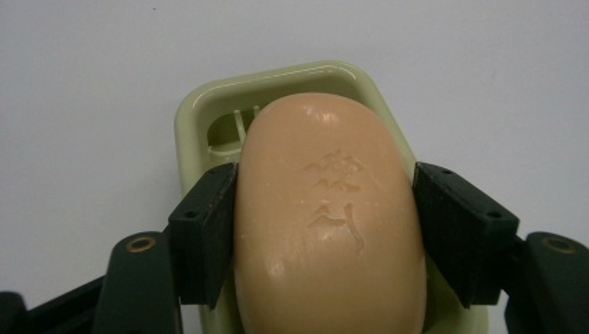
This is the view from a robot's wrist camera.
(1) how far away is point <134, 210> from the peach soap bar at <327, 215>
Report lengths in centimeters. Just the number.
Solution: 9.8
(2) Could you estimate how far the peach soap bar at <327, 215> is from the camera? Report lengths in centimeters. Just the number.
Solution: 7.8
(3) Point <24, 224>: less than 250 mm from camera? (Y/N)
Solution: Y
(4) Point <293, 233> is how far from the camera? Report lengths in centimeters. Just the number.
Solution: 7.6
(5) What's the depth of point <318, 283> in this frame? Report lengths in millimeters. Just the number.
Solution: 71
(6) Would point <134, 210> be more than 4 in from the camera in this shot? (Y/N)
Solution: Y
